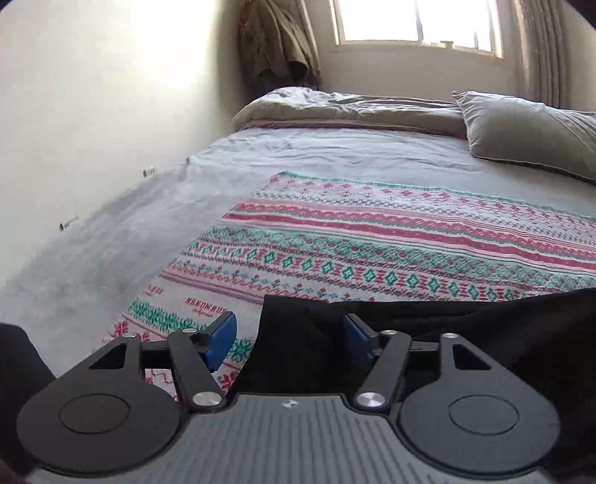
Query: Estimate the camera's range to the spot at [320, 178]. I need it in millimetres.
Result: Estimated at 396 mm.
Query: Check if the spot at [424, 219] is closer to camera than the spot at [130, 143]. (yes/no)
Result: Yes
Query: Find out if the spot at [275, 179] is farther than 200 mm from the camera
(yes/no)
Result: Yes
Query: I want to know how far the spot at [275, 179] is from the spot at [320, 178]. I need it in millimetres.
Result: Close to 69 mm.
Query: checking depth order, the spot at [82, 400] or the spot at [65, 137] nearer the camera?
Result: The spot at [82, 400] is closer to the camera.
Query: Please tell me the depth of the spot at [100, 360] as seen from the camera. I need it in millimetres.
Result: 70 mm from the camera.
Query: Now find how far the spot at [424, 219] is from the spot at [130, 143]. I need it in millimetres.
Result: Around 1222 mm.
